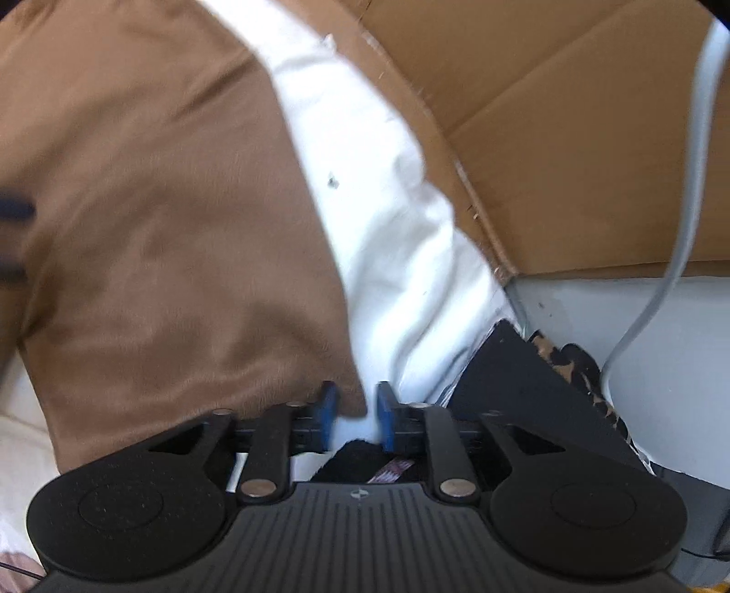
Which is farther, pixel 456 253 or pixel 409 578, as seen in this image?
pixel 456 253

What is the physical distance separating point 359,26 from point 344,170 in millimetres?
120

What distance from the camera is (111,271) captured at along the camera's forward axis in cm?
13.4

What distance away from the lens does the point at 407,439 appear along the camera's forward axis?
0.297 feet

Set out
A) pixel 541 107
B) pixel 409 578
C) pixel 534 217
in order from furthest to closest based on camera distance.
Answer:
pixel 534 217, pixel 541 107, pixel 409 578

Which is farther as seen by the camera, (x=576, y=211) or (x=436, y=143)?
(x=436, y=143)

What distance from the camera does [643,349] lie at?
142 millimetres

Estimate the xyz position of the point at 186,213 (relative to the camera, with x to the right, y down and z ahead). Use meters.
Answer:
(-0.085, -0.047, 0.145)

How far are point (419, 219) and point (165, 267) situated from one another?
5.23 inches

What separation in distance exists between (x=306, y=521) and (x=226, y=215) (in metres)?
0.142

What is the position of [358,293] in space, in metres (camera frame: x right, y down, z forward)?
(-0.003, -0.009, 0.170)

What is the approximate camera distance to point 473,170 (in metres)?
0.177

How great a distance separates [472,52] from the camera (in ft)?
0.409

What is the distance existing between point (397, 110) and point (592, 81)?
0.118 m

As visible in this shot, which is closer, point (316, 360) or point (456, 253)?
point (316, 360)

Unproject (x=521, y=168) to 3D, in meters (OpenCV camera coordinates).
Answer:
(0.080, -0.072, 0.148)

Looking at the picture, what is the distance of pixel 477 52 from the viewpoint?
123 millimetres

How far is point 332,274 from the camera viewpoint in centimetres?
16.4

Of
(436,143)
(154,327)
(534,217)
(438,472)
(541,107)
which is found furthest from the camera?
(436,143)

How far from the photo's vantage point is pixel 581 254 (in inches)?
5.69

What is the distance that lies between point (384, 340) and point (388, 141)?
0.358 ft

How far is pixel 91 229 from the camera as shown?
0.423ft

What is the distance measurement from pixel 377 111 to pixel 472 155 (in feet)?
0.197
